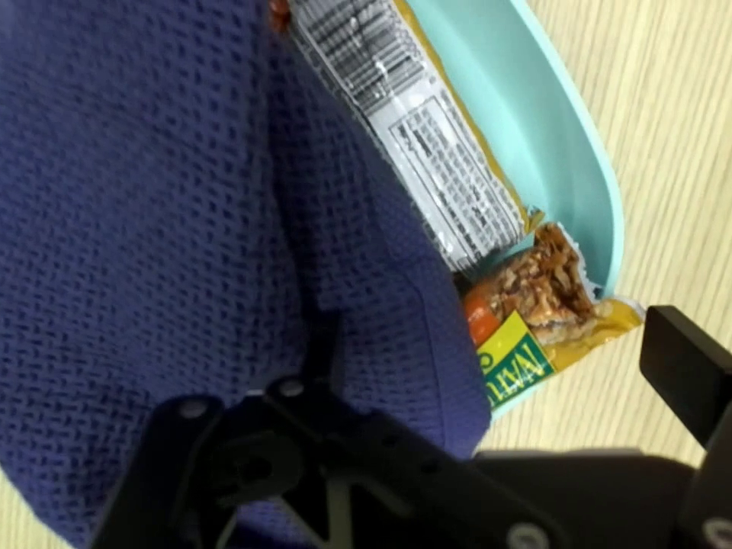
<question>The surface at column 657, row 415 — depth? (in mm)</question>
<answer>I'd estimate 242 mm.</answer>
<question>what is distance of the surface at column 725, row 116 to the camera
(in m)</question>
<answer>0.209 m or so.</answer>
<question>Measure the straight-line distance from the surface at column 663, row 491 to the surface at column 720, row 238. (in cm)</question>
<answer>Somewhere around 17.8 cm.</answer>
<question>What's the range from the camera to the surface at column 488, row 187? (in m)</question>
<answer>0.183 m from the camera.</answer>
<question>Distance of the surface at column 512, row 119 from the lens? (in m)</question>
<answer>Somewhere near 0.203 m.</answer>
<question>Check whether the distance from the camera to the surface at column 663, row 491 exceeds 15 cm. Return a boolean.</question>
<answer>False</answer>
